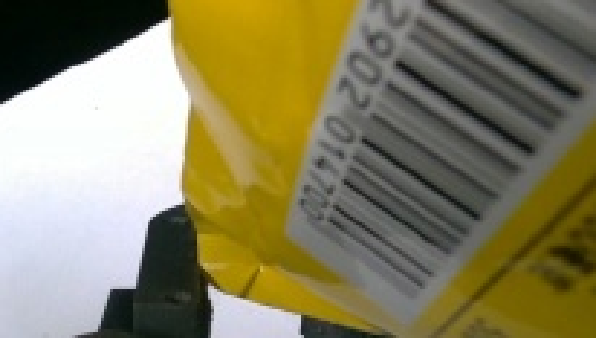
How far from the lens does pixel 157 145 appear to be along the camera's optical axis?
32.9 cm

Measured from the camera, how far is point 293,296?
7.4 cm

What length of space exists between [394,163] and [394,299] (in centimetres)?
1.6

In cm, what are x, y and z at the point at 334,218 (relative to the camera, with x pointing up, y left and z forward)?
(-0.5, -0.3, 6.3)

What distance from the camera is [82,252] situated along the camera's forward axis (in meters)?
0.282

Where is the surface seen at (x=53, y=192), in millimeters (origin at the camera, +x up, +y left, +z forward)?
(-12, 127, 315)

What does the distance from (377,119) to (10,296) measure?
26.3cm

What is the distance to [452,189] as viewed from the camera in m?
0.053

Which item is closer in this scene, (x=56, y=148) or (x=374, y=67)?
(x=374, y=67)

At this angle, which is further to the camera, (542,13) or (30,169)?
(30,169)

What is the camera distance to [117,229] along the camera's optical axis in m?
0.289

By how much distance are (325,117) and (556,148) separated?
1.9 centimetres

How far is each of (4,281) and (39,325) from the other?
0.036m

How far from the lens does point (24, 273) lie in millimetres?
277

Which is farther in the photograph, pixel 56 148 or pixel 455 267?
pixel 56 148

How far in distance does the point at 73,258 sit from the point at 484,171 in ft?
0.858

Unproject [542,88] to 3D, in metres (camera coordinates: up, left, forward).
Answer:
(0.005, -0.016, 0.045)

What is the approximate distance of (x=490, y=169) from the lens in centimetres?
5.0

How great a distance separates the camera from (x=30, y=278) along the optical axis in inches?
10.83

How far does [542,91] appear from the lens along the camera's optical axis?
45 millimetres
